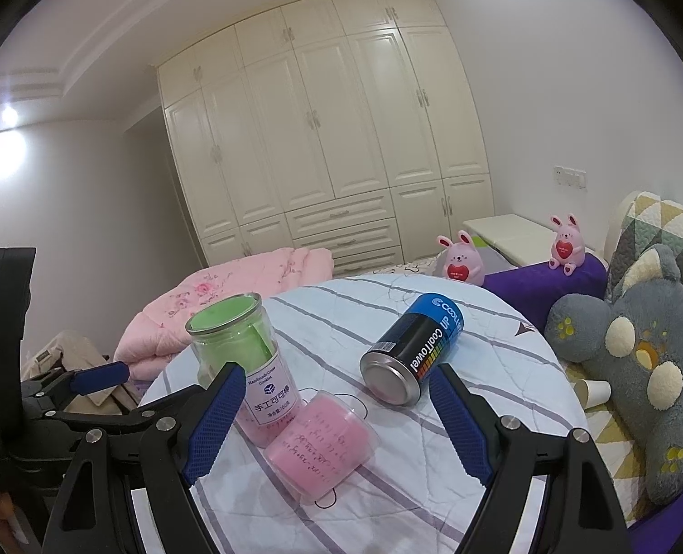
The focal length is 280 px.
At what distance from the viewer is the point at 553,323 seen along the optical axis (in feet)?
1.870

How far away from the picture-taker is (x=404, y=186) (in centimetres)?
192.8

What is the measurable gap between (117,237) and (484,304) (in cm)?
308.2

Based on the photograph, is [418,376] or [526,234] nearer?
[418,376]

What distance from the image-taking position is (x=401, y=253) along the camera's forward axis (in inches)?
83.13

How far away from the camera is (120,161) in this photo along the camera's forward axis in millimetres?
2157

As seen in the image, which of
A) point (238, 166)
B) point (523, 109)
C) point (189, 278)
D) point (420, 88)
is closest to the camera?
point (523, 109)

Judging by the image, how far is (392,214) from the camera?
2013mm

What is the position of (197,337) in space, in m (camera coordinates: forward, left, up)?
(0.187, 0.108, -0.044)

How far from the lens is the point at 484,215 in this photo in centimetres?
194.0

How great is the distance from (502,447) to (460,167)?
2.141 meters

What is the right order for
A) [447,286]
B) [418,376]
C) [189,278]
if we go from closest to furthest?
[418,376] < [447,286] < [189,278]

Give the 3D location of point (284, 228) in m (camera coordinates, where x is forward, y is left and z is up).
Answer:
(2.108, 0.436, 0.376)

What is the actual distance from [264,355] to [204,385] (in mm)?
141

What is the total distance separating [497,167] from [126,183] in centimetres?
350.8

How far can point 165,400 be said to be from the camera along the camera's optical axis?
0.370 ft

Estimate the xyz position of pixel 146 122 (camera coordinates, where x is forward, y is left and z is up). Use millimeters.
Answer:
(2240, 2193, 1818)

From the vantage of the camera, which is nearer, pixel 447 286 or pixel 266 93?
pixel 447 286

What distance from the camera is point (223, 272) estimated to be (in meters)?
1.472

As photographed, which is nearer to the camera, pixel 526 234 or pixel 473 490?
pixel 473 490

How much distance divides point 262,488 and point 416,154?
2.059 metres

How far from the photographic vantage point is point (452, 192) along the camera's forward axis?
190.7 centimetres

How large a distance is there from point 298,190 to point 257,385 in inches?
77.05
